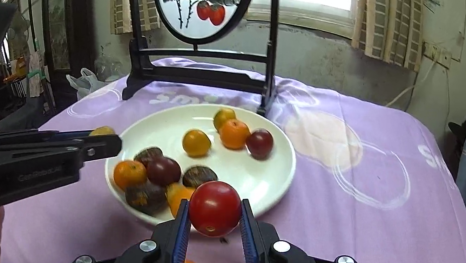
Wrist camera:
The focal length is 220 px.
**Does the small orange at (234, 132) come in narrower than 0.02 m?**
no

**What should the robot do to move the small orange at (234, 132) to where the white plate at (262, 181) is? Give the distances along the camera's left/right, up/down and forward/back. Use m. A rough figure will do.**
right by 0.03 m, down by 0.07 m, back by 0.04 m

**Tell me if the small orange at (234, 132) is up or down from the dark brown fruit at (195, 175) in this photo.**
up

